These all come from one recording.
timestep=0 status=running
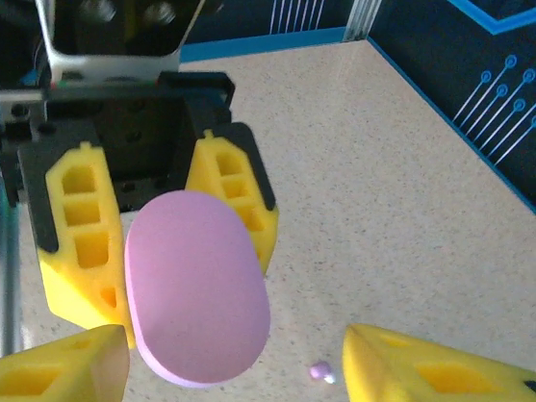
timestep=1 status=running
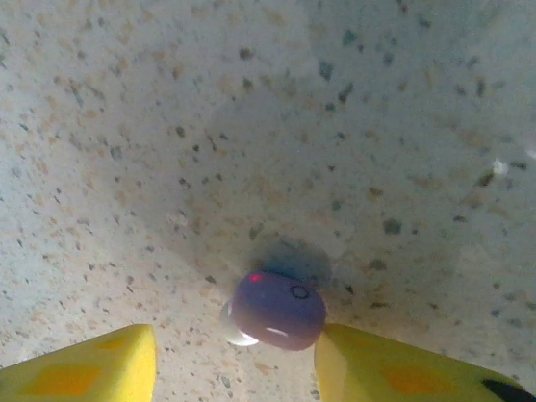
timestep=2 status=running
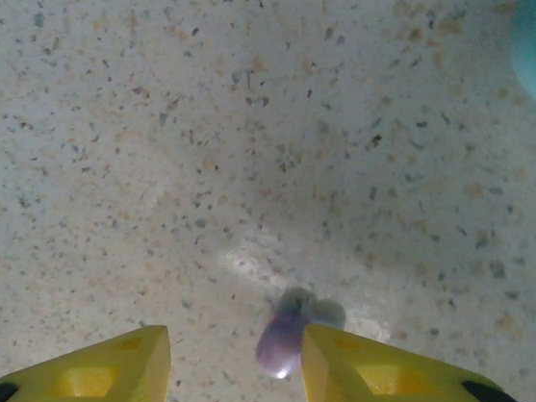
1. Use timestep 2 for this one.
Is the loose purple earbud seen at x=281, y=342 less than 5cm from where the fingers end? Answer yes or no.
Yes
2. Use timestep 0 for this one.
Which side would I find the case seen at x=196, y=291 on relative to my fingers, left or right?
left
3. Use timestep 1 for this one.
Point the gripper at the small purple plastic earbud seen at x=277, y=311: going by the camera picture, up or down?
up
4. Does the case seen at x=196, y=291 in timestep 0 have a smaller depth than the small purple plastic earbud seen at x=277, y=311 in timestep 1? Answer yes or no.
No
